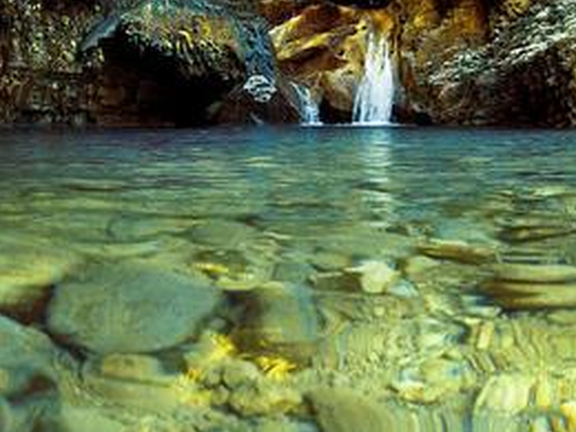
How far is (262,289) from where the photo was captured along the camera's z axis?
154cm

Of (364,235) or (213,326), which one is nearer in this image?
(213,326)

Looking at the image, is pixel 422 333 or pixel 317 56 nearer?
pixel 422 333

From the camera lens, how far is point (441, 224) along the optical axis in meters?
2.15

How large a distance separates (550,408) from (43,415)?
73cm

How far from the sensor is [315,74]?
40.9ft

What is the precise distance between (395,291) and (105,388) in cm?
61

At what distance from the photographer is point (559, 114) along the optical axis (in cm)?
993

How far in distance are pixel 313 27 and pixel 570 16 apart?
4515 millimetres

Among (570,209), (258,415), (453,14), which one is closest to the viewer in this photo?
(258,415)

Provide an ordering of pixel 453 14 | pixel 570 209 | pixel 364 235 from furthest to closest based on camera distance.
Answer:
pixel 453 14
pixel 570 209
pixel 364 235

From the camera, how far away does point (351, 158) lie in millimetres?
4484

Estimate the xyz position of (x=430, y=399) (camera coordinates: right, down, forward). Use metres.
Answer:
(0.21, 0.27, 1.17)

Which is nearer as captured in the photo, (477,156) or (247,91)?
(477,156)

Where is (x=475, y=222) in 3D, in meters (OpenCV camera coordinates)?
(0.54, 0.01, 2.18)

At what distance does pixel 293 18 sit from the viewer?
45.3 feet

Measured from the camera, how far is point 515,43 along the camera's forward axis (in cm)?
1159

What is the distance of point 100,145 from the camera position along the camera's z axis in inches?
207

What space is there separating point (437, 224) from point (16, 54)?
7.18 m

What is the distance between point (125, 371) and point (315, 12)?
1332 centimetres

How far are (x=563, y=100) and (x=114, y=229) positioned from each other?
29.5 ft

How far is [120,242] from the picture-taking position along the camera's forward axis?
1891 millimetres

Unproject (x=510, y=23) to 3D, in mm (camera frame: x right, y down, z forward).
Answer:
(3636, -3141, 12001)
